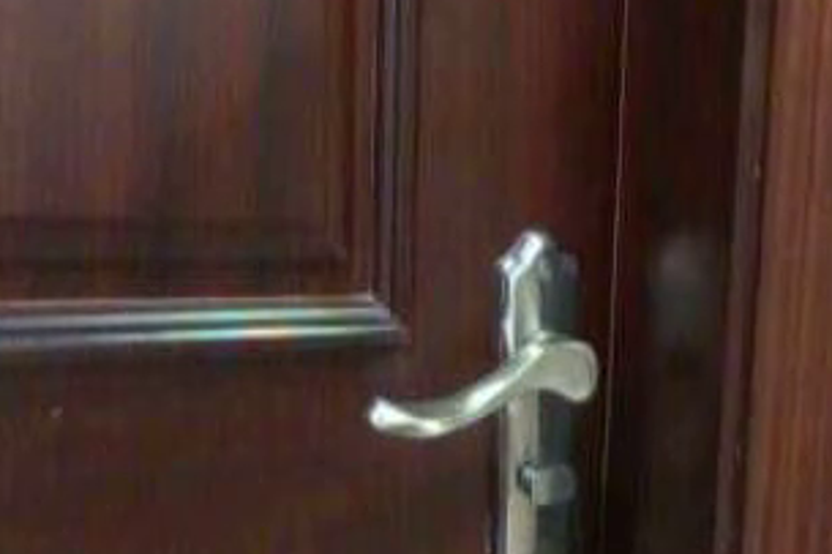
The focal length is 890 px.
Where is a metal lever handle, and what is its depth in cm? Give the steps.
Location: (560, 367)
Edges: (368, 416), (596, 361)
Span in the image = sqrt((596 - 368)^2 + (416 - 361)^2) = 235 px
Real span: about 12.2 cm
Distance = focal length * real span / span in the image = 890 * 12.2 / 235 = 46.2 cm
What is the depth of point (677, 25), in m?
0.459
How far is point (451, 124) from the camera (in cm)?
46.5
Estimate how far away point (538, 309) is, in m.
0.488
